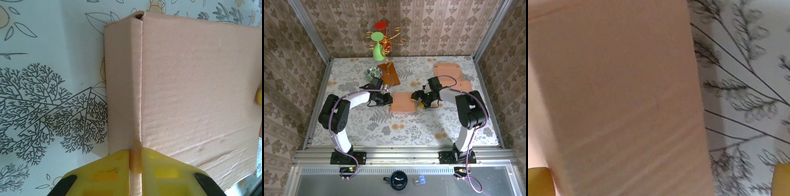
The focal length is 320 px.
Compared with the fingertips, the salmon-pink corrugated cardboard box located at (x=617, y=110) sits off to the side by 1.2 cm to the left.
